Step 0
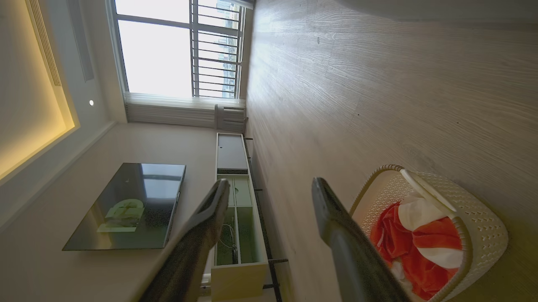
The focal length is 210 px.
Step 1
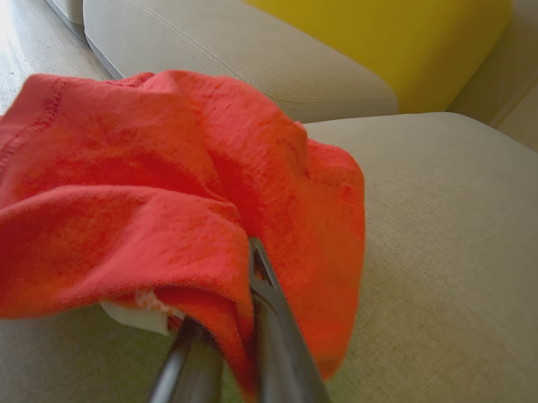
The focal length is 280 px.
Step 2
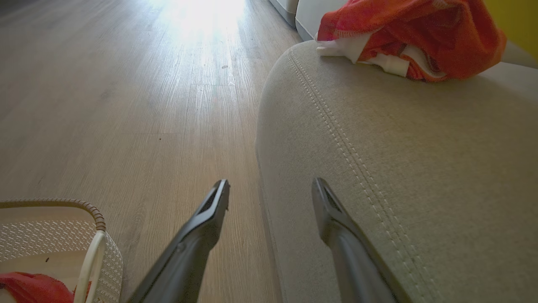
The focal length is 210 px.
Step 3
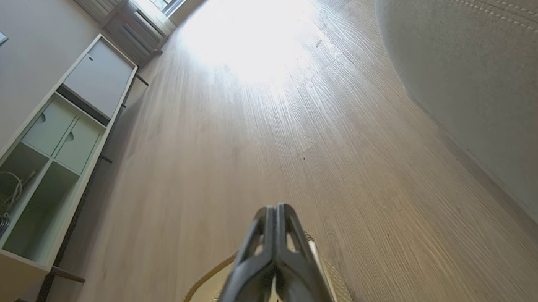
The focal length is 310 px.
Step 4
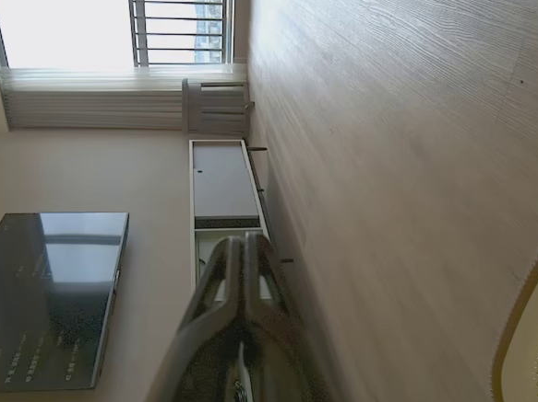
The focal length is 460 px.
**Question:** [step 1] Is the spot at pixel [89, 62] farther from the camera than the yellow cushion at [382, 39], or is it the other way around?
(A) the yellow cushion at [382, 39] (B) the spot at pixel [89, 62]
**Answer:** (B) the spot at pixel [89, 62]

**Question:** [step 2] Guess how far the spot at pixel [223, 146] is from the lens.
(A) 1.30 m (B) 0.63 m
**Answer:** (B) 0.63 m

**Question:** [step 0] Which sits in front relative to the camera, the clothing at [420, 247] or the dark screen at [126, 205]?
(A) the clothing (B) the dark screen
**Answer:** (A) the clothing

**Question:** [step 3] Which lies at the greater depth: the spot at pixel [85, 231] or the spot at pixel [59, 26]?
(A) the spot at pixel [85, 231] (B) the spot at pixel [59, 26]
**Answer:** (B) the spot at pixel [59, 26]

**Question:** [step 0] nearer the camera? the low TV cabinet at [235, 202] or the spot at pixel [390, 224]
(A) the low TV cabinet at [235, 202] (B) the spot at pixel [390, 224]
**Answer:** (B) the spot at pixel [390, 224]

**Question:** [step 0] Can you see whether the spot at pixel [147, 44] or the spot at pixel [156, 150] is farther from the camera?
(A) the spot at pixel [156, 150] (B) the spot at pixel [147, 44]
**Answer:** (B) the spot at pixel [147, 44]

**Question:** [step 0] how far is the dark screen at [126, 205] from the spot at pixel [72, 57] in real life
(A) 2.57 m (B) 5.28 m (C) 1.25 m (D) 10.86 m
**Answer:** (A) 2.57 m

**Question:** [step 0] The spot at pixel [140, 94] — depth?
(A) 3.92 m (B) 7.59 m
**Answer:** (A) 3.92 m

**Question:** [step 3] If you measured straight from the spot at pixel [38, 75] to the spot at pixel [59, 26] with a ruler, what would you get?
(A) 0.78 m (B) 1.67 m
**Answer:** (A) 0.78 m

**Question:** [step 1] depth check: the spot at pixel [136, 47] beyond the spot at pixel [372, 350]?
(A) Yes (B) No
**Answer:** (A) Yes

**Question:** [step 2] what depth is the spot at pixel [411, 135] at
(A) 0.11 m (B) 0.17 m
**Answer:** (B) 0.17 m

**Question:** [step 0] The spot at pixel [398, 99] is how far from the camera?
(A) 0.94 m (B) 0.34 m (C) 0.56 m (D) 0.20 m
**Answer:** (C) 0.56 m

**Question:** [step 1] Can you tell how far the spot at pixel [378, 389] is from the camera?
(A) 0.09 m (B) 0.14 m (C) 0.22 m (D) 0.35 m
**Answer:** (B) 0.14 m

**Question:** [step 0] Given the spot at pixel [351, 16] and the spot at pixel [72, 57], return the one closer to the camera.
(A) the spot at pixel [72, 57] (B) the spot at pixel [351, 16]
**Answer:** (B) the spot at pixel [351, 16]

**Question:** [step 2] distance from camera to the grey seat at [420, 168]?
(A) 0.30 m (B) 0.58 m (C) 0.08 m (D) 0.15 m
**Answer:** (D) 0.15 m

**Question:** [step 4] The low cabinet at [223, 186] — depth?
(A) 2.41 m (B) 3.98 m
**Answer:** (A) 2.41 m

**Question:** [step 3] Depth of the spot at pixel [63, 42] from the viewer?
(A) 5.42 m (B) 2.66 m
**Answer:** (B) 2.66 m

